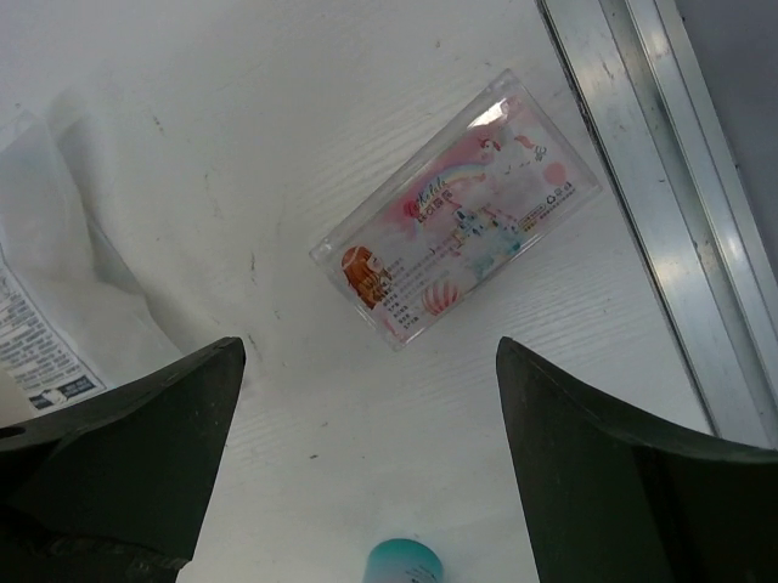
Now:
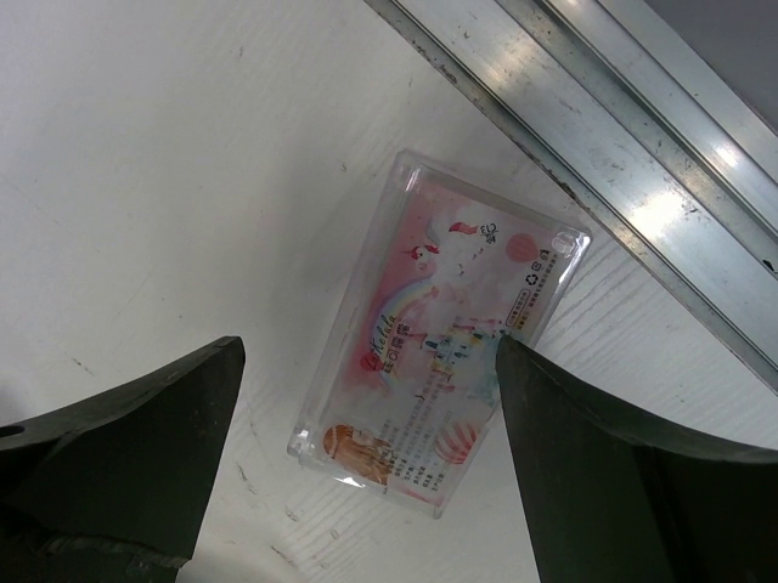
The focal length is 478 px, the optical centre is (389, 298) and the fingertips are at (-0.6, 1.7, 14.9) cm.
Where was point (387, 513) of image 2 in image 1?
[359, 333]
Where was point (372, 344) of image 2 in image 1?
[420, 195]
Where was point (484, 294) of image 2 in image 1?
[514, 195]
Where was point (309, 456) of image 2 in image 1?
[325, 262]
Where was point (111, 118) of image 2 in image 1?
out of view
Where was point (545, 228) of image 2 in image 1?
[576, 167]
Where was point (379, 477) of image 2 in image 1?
[370, 301]
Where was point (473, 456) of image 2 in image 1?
[446, 312]
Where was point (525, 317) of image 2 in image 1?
[533, 224]
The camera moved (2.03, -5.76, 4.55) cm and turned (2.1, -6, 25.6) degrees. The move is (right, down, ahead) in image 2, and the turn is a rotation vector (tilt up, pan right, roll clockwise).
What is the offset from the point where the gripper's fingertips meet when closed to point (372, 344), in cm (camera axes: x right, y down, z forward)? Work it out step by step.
Same point in image 1: (420, 195)
Lens distortion: small
Without the rotation = (420, 195) rotated by (-2.1, 6, -25.6) degrees = (425, 198)
Disparity in y = 198 - 344 = -146 px
Pixels from centre = 198 - 298 = -100 px
Depth = (focal length × move down - pixels from centre × move ahead) / disparity = (478 × (-5.76) - (-100) × 4.55) / (-146) = (-2753.28 - (-455)) / (-146) = -2298.28 / (-146) = 15.7 cm
Right of the camera = (x - centre x) × depth / focal length = (372 - 389) × 15.7 / 478 = -0.6 cm
Down from the camera = (y - centre y) × depth / focal length = (344 - 298) × 15.7 / 478 = 1.5 cm
From the fingertips = (right, down, depth) - fingertips = (-0.6, 1.5, 15.7) - (-0.6, 1.7, 14.9) = (0.0, -0.2, 0.8) cm
Is that point where the fingertips would close? maybe
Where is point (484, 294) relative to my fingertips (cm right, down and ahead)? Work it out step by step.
Same point in image 1: (514, 195)
Lens distortion: small
Without the rotation = (514, 195) rotated by (-2.1, 6, -25.6) degrees = (511, 154)
Disparity in y = 154 - 294 = -140 px
Pixels from centre = 154 - 298 = -144 px
Depth = (focal length × move down - pixels from centre × move ahead) / disparity = (478 × (-5.76) - (-144) × 4.55) / (-140) = (-2753.28 - (-655.2)) / (-140) = -2098.08 / (-140) = 15.0 cm
Right of the camera = (x - centre x) × depth / focal length = (484 - 389) × 15.0 / 478 = 3.0 cm
Down from the camera = (y - centre y) × depth / focal length = (294 - 298) × 15.0 / 478 = -0.1 cm
From the fingertips = (right, down, depth) - fingertips = (3.0, -0.1, 15.0) - (-0.6, 1.7, 14.9) = (3.6, -1.8, 0.1) cm
Is that point where the fingertips would close? maybe
